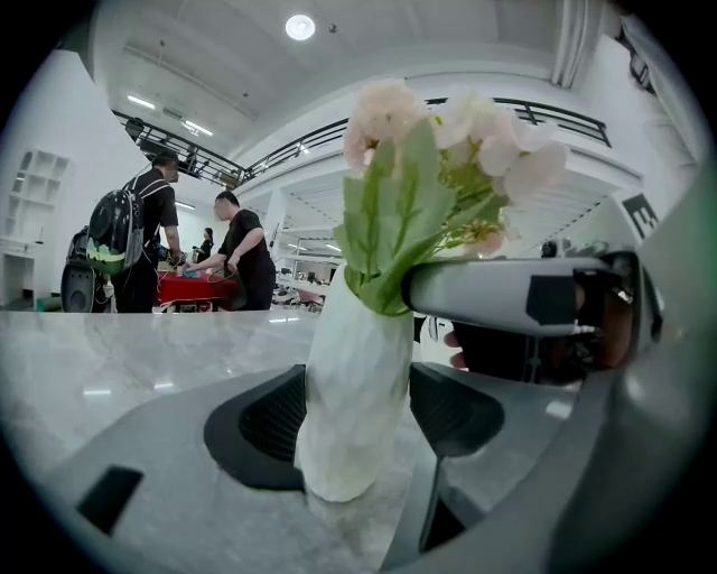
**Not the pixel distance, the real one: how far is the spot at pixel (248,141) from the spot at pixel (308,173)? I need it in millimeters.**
roughly 4646mm

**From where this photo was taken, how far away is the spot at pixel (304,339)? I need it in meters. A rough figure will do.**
It's roughly 0.47m from the lens.

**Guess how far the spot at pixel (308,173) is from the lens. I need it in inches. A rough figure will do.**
90in or so.

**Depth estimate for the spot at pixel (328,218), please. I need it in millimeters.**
4827mm or so.

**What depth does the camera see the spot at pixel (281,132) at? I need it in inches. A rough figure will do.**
Somewhere near 146in.

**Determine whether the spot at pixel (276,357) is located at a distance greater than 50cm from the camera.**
No

